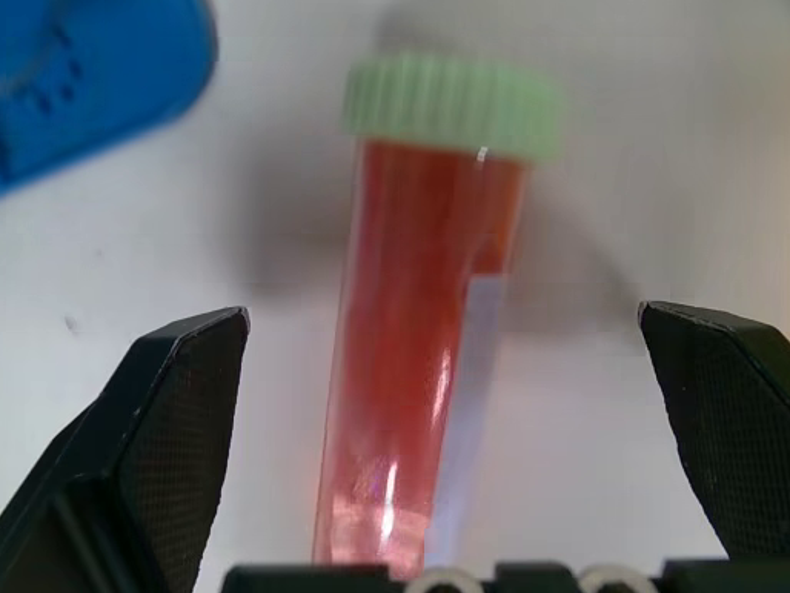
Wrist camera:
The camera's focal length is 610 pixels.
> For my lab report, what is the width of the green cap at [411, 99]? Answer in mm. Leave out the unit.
12
